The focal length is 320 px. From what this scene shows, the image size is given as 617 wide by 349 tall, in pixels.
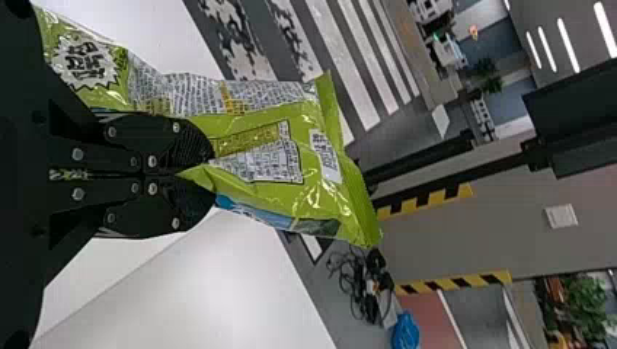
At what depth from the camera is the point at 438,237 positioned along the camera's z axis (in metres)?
2.078

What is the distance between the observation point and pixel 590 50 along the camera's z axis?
5.459 metres

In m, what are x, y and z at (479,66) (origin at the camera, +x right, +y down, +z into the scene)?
(6.211, -4.012, 11.749)

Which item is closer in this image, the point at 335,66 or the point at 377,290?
the point at 377,290

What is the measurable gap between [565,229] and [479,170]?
3.379 feet

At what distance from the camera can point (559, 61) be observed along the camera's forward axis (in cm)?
757.2

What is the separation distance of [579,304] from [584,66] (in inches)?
236.96

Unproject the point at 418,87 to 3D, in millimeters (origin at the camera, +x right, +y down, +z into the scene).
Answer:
(1937, -1577, 5825)

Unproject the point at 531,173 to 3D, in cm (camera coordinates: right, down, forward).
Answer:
(121.4, 0.4, 174.3)

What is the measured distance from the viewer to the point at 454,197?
195.9 centimetres

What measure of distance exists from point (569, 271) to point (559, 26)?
693.8cm

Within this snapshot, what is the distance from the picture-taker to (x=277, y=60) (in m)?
2.133

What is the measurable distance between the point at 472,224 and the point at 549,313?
29.825ft

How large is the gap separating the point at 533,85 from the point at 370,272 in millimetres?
12438

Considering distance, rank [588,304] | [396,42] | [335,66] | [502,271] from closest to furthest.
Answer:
[502,271] → [335,66] → [396,42] → [588,304]

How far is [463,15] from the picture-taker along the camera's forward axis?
11487 mm

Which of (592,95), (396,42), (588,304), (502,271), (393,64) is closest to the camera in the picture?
(592,95)

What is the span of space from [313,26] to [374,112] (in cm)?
108.8

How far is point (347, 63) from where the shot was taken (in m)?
3.163

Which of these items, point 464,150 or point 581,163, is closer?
point 581,163

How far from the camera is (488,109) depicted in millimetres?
12121

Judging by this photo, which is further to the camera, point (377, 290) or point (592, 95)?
point (377, 290)

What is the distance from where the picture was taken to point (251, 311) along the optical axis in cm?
45.0
